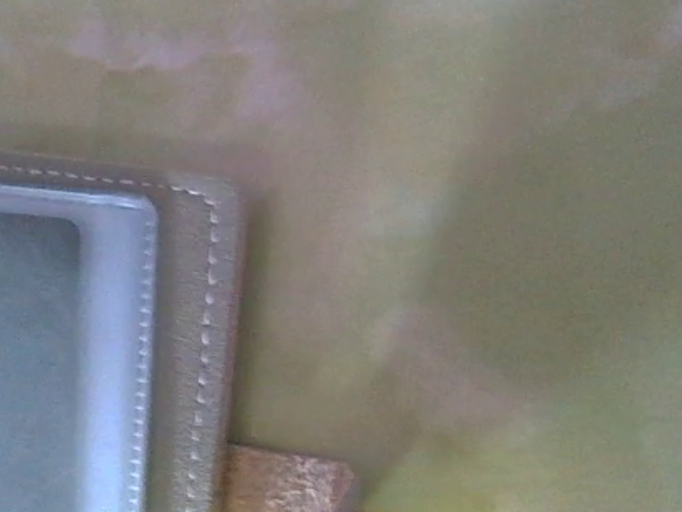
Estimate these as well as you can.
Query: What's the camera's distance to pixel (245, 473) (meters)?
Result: 0.096 m
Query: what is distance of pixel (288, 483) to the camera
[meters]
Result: 0.096 m
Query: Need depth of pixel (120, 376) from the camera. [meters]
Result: 0.093 m
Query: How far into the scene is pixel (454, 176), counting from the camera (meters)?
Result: 0.090 m
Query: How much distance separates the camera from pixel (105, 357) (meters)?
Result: 0.093 m
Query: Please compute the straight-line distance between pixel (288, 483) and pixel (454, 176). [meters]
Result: 0.051 m
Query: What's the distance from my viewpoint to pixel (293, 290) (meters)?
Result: 0.095 m
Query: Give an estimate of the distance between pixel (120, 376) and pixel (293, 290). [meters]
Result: 0.029 m
